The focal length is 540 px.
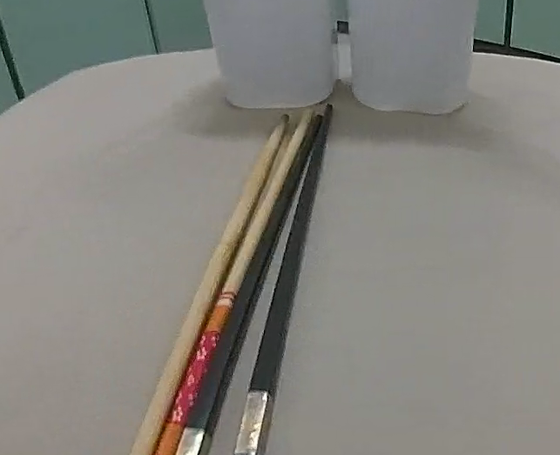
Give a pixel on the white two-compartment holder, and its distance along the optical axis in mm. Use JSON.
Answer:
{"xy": [278, 5], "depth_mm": 269}

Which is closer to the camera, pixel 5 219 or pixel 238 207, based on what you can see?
pixel 238 207

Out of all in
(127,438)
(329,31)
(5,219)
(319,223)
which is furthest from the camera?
(329,31)

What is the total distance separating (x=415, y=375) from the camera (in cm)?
14.8

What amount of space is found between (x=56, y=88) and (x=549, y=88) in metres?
0.40

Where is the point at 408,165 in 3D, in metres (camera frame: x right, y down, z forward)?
(0.059, -0.030, 0.245)

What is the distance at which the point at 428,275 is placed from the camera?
182mm

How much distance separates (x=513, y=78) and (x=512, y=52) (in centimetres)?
181.8

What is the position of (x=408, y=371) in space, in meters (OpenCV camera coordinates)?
(0.038, 0.042, 0.150)

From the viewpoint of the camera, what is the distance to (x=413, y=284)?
0.18m

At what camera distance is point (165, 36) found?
1.72 metres

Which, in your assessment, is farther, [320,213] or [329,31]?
[329,31]

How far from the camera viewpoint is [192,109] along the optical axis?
332 millimetres

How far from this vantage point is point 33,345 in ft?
0.59

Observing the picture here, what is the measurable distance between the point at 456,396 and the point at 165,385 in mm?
86

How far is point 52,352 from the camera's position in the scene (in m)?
0.17

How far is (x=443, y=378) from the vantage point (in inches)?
5.75

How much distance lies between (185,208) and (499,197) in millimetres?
136
